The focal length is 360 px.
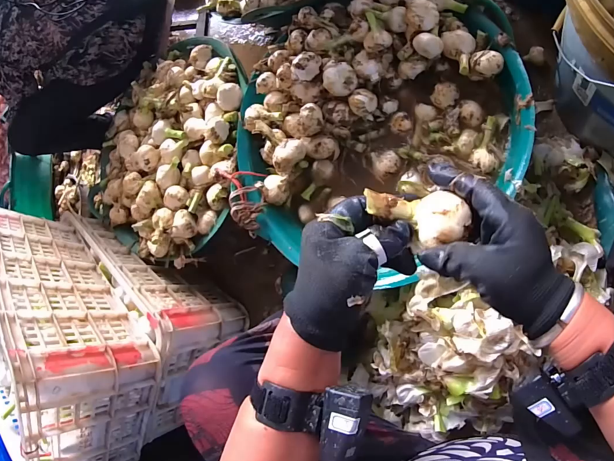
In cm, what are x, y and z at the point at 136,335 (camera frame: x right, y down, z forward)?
(-32.4, 19.0, 59.4)

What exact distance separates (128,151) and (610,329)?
912mm

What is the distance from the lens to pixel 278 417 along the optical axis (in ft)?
0.837

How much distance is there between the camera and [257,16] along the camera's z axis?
28.16 inches

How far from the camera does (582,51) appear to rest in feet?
1.133

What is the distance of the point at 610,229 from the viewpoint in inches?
17.93

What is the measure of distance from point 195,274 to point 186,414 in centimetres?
58.7

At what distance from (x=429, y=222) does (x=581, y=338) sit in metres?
0.146

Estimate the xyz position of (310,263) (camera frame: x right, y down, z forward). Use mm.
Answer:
(3, 26, 274)

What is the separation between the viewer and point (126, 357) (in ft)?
1.726

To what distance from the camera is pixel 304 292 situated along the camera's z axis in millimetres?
274

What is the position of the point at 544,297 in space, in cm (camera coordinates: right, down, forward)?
(15.7, 4.6, 19.7)

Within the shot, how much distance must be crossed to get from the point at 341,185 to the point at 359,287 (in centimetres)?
42.2

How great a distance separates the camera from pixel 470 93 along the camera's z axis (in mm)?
550

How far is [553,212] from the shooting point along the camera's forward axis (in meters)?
0.552

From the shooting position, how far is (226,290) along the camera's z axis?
0.968 m
